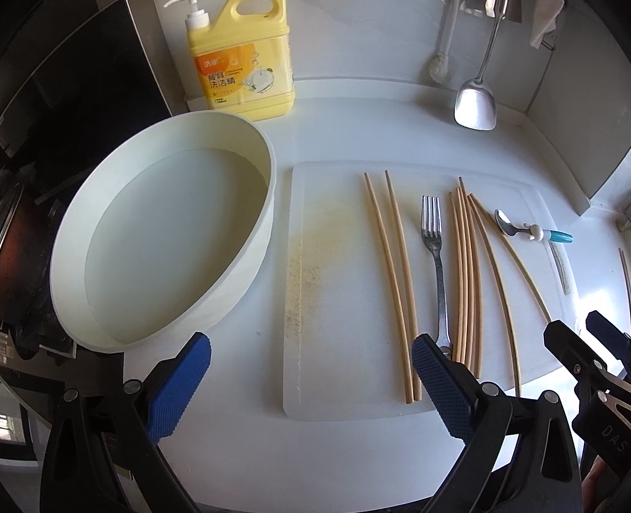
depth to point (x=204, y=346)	0.096 m
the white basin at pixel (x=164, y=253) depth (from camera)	0.227 m
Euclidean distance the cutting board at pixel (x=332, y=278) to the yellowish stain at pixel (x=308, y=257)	0.030 m
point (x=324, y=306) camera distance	0.212 m
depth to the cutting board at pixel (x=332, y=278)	0.224 m
